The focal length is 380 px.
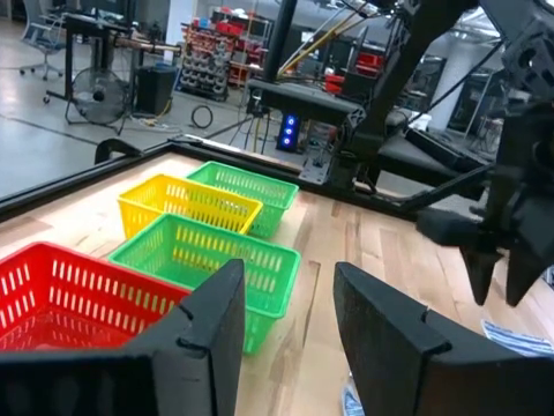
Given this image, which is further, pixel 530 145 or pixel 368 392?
pixel 530 145

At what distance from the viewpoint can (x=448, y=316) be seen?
52.9 cm

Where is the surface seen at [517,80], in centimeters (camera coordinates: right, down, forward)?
(21.4, -11.4, 34.3)

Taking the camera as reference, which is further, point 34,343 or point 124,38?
point 124,38

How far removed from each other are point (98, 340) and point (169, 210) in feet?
0.820

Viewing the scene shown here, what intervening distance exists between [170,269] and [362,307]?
415 millimetres

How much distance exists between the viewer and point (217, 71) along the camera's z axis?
436.9cm

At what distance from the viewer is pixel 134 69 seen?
368.3cm

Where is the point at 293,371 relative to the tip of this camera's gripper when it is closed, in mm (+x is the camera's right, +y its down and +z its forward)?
(11, 144, 265)

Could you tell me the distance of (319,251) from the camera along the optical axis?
631 mm

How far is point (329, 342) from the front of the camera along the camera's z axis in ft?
1.406

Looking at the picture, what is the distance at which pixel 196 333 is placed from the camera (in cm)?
6.4

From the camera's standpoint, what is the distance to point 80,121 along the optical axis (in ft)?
11.820

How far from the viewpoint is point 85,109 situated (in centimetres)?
355.0

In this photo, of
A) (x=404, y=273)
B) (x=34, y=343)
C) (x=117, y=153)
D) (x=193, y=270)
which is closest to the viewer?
(x=34, y=343)

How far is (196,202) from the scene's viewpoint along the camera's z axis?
557 millimetres

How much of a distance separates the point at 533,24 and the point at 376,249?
1.389 ft

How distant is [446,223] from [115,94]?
3753 mm

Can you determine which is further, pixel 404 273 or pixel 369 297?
pixel 404 273

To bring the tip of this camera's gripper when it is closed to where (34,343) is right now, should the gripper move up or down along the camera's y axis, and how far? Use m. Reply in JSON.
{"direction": "down", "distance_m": 0.101}

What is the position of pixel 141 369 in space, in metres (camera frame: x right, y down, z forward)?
(-0.013, 0.015, 0.035)

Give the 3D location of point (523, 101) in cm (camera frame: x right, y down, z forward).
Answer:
(22.1, -9.6, 34.5)

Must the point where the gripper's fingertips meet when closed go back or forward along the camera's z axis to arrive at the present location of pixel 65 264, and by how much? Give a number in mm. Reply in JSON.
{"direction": "forward", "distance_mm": 229}

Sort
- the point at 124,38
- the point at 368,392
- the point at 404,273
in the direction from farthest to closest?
1. the point at 124,38
2. the point at 404,273
3. the point at 368,392

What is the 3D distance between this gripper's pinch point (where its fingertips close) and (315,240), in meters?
0.555

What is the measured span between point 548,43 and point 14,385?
408 millimetres

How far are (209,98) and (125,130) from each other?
4.383 feet
